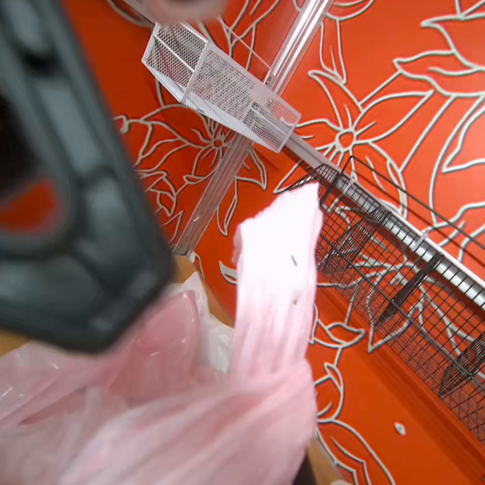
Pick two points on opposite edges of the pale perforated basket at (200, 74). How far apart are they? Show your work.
Actual span: about 8.7 cm
Edges: (199, 111), (237, 63)
Apparent span = sqrt((237 - 199)^2 + (111 - 63)^2) = 61 px
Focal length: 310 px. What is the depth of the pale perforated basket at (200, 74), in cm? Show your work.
Distance from the camera = focal length * actual span / apparent span = 310 * 8.7 / 61 = 44.2 cm
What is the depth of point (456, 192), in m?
0.502
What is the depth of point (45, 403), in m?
0.311
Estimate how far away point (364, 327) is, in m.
0.583
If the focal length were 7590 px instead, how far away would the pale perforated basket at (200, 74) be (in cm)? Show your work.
Distance from the camera = focal length * actual span / apparent span = 7590 * 8.7 / 61 = 1082.5 cm
